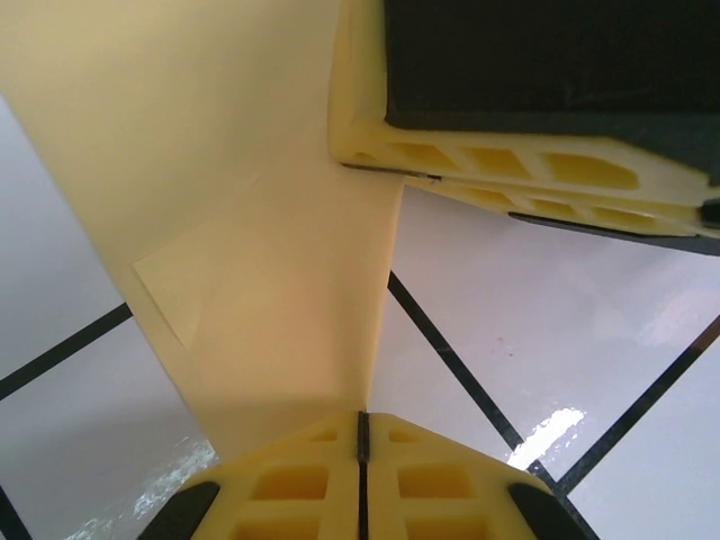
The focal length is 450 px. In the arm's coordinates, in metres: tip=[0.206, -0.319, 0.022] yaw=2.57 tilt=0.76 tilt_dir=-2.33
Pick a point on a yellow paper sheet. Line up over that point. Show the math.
Yellow paper sheet: at (155, 107)
Where the gripper would land: (353, 430)
Error right in the picture ≈ -0.055 m
Error up in the picture ≈ 0.085 m
Picture right, in the arm's axes = (cos(yaw), sin(yaw)) = (cos(2.57), sin(2.57)) = (-0.841, 0.541)
Picture up, in the arm's axes = (-sin(yaw), cos(yaw)) = (-0.541, -0.841)
Move = error right · picture right + error up · picture up = -0.055 · (-0.841, 0.541) + 0.085 · (-0.541, -0.841) = (0.000, -0.101) m
Target = tip + move = (0.206, -0.319) + (0.000, -0.101) = (0.206, -0.420) m
Length of the move = √(0.000² + (-0.101)²) = 0.101 m
Lined up before moving (within 0.02 m)? 0.101 ≥ 0.02, so no
